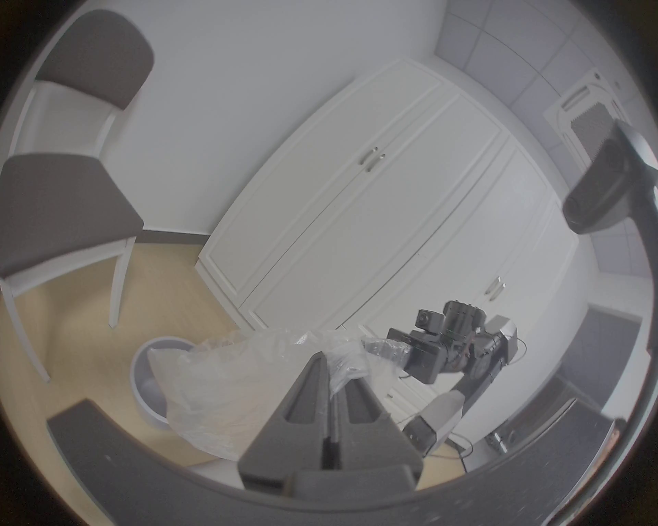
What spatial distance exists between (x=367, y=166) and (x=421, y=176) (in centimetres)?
23.4

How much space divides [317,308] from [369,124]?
0.872m

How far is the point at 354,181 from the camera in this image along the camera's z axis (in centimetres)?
70.7

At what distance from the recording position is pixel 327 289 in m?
0.752

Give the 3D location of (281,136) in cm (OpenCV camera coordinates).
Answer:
(-29.7, -79.5, 94.7)

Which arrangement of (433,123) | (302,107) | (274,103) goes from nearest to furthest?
1. (433,123)
2. (274,103)
3. (302,107)

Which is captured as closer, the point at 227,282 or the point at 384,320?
the point at 384,320

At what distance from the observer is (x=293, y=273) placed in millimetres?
776

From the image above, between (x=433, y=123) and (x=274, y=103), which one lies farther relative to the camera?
(x=274, y=103)

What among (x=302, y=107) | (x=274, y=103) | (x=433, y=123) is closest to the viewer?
(x=433, y=123)

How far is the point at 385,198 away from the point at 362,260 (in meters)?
0.274

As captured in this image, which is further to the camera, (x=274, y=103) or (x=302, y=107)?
(x=302, y=107)

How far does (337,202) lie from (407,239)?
33.0cm

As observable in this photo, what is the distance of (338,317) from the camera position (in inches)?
29.45

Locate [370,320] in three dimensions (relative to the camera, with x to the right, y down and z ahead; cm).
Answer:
(17.6, 23.8, 72.2)

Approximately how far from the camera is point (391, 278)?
69.9cm

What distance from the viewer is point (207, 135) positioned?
595mm

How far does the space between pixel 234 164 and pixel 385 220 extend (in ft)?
2.864

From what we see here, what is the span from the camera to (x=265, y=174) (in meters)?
0.781

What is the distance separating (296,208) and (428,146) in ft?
2.172

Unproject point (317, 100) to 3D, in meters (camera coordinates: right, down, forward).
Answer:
(-0.074, -1.033, 0.874)

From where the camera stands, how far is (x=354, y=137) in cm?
69.4

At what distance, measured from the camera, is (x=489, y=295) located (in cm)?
61.0
